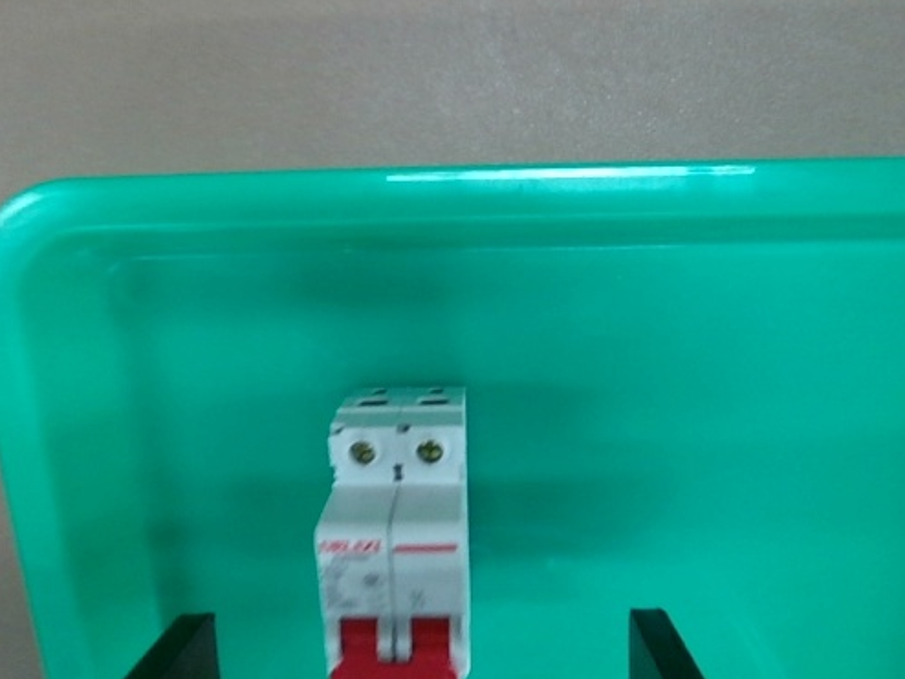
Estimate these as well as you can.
Along the image's vertical axis, the breaker is displaced from the green plastic tray at column 755, row 381 in this direction: down.
To place the green plastic tray at column 755, row 381 at the breaker, the robot would have to move it horizontally to the left in the image.
